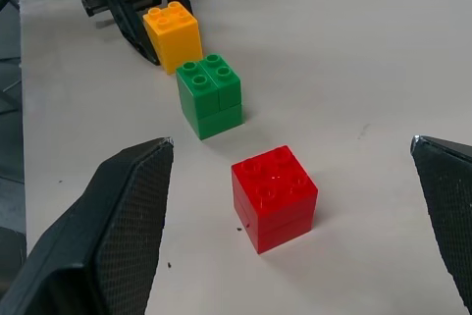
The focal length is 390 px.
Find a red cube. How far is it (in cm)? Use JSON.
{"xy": [275, 196], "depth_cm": 16.6}
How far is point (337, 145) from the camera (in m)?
0.231
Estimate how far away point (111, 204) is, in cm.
6.6
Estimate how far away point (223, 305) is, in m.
0.166
